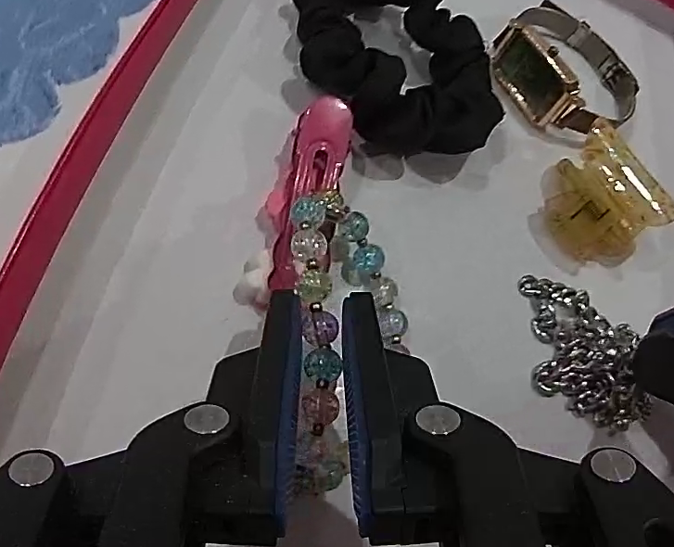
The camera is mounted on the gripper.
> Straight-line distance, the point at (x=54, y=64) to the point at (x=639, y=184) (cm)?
18.0
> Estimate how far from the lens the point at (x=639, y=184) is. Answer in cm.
16.0
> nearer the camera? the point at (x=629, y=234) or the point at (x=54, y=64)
point at (x=54, y=64)
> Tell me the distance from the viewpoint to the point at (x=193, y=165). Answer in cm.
14.8
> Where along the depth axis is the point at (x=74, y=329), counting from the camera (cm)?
12.6
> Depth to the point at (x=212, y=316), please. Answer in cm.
13.8
